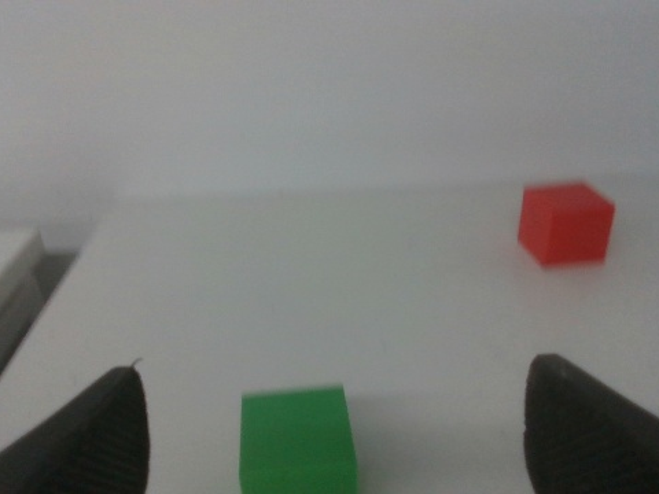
In the real world, how wide is the red cube at column 566, row 224?
approximately 0.069 m
distance from camera to the red cube at column 566, row 224?
approximately 0.467 m
distance from the green cube at column 298, row 439 to the red cube at column 566, row 224?
approximately 0.294 m
